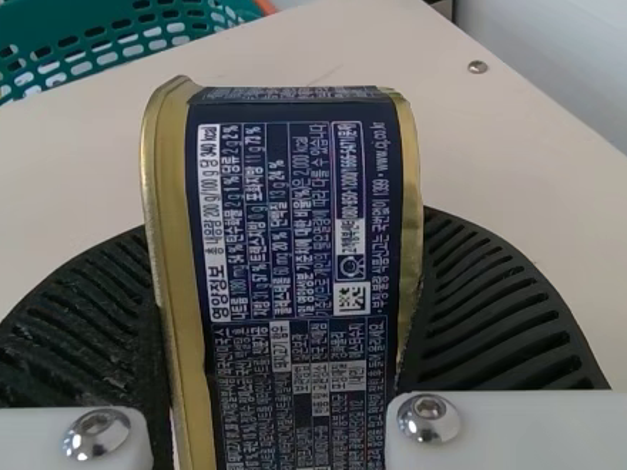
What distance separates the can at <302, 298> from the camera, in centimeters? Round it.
10 cm

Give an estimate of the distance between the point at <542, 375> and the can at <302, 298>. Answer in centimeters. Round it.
4 cm

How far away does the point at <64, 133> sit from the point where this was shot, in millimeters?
434 mm

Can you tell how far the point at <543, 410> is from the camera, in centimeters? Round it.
6 cm

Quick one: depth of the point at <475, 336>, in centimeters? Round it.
8 cm

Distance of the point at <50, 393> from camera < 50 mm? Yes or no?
no

